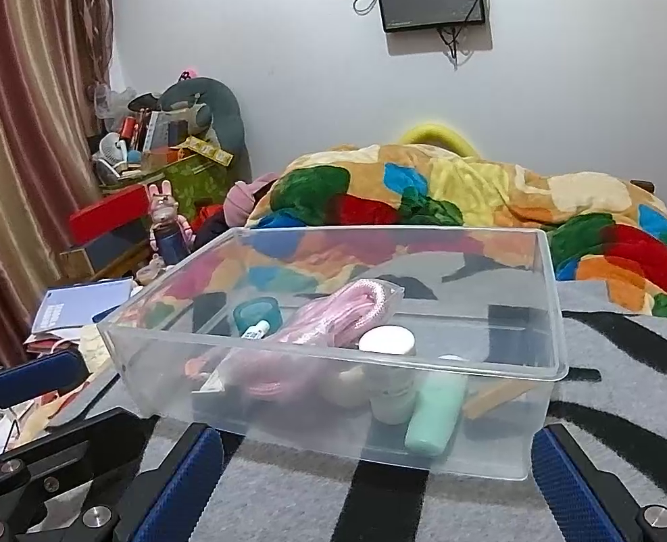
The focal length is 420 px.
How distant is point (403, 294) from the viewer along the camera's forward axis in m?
0.33

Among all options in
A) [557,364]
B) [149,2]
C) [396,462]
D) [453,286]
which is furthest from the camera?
[149,2]

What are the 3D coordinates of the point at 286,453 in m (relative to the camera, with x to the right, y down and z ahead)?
(-0.028, 0.100, 0.215)

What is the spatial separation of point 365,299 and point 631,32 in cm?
169.8

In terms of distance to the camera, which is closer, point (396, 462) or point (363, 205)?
point (396, 462)

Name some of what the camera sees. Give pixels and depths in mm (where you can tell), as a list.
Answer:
- mint bottle (437,411): 164 mm
- clear plastic bin (545,303)
- pink coiled cord (336,317)
- white-lidded jar (389,346)

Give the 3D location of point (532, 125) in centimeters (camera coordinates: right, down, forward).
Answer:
(78.5, -61.3, 148.3)

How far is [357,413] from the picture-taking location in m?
0.18

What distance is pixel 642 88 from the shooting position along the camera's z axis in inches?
47.49

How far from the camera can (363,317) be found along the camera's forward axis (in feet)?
0.86

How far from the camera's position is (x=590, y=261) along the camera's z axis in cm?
54.3

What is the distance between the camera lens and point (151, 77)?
1.95 m

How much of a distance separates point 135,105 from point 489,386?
225.8cm

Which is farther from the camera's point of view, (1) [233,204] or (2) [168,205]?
(2) [168,205]

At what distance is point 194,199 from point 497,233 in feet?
5.45

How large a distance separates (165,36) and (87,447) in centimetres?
229.0

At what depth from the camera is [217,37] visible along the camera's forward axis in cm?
174.1

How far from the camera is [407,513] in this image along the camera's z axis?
0.542ft
